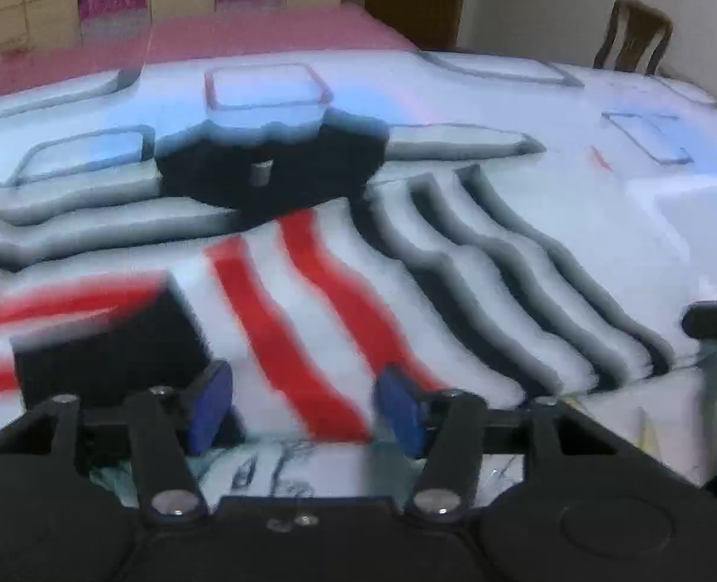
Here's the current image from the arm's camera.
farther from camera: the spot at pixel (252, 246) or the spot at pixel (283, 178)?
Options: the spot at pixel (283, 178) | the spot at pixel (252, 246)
the spot at pixel (283, 178)
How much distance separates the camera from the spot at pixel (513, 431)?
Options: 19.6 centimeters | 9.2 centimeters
9.2 centimeters
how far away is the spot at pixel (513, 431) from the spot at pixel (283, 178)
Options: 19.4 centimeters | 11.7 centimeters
19.4 centimeters
